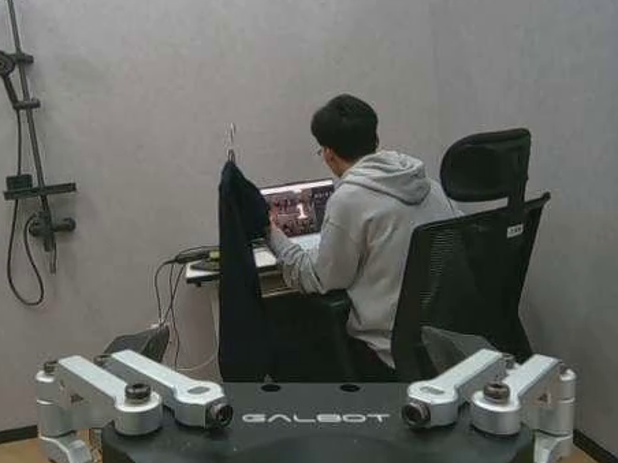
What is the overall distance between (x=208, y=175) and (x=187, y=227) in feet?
0.837

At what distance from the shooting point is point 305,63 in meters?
2.431

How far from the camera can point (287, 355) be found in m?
1.742

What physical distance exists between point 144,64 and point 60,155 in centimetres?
53.9

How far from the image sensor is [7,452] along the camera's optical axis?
2.289 m

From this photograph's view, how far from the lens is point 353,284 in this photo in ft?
5.142

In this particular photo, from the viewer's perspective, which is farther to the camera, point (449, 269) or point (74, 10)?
point (74, 10)

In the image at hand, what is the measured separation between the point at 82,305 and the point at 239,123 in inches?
42.81

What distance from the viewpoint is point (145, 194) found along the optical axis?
236.2 cm

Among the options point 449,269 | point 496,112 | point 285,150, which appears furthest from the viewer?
point 285,150

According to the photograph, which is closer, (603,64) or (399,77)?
(603,64)

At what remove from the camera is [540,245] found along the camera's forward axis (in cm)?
199.0

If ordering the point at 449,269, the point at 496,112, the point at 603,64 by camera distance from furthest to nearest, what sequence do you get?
the point at 496,112
the point at 603,64
the point at 449,269

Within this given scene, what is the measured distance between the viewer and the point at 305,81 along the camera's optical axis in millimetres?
2442

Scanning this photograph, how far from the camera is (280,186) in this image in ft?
7.567

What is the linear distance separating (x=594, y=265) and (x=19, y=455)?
7.769 feet

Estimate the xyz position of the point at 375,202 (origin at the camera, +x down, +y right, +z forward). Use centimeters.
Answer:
(-7.9, 18.0, 148.4)

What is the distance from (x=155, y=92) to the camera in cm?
231.1

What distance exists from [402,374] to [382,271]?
279 mm

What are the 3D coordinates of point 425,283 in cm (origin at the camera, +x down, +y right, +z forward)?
(12.5, 28.1, 132.4)

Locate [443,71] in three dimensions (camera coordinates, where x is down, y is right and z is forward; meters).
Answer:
(-0.732, 0.612, 2.467)

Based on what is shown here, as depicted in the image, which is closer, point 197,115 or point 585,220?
point 585,220

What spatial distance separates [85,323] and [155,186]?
0.700m
